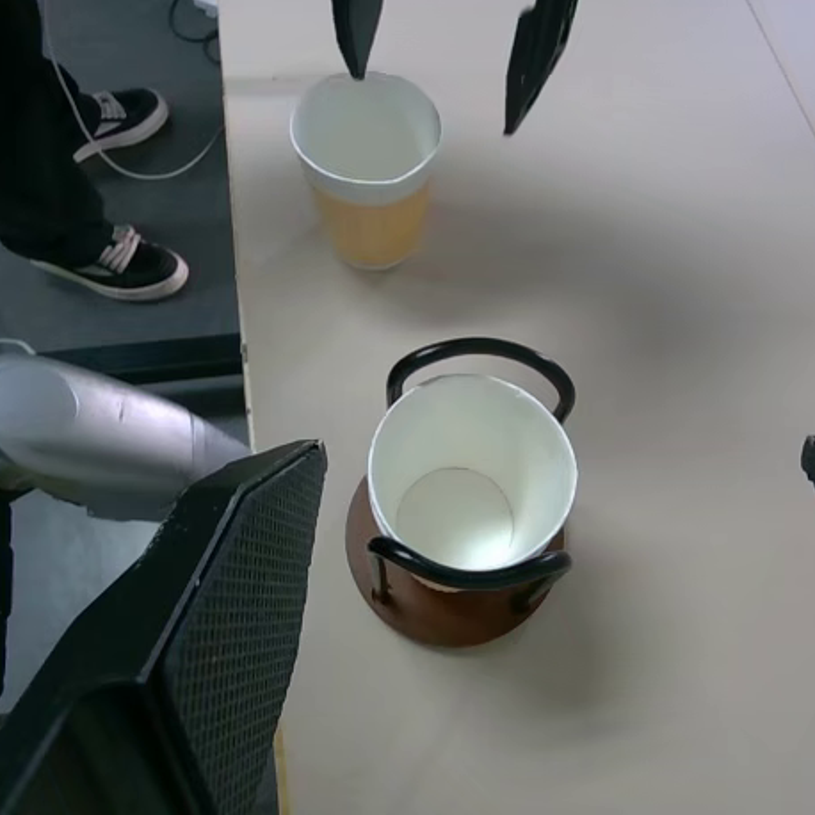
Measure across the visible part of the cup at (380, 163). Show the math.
Physical size ~ 6.8 cm
Edges: (311, 192), (440, 138)
Apparent size = sqrt((440 - 311)**2 + (192 - 138)**2) = 140 px
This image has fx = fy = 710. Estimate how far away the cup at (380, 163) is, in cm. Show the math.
Distance from the camera = focal length * physical size / apparent size = 710 * 6.8 / 140 = 34.5 cm
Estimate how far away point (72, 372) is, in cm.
44.8
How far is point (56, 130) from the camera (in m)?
1.037
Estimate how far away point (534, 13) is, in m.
0.259
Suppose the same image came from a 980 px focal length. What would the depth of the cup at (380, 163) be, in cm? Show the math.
Distance from the camera = focal length * physical size / apparent size = 980 * 6.8 / 140 = 47.6 cm
